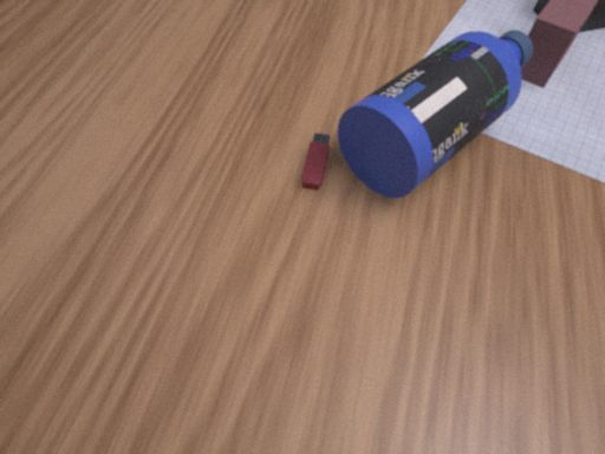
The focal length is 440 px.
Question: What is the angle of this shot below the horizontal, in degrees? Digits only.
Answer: 56

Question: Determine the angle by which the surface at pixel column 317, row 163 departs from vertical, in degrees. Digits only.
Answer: 89

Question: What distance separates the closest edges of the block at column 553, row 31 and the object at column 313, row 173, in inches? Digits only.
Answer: 7

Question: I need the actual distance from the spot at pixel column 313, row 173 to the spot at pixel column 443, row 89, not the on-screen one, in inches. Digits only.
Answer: 4

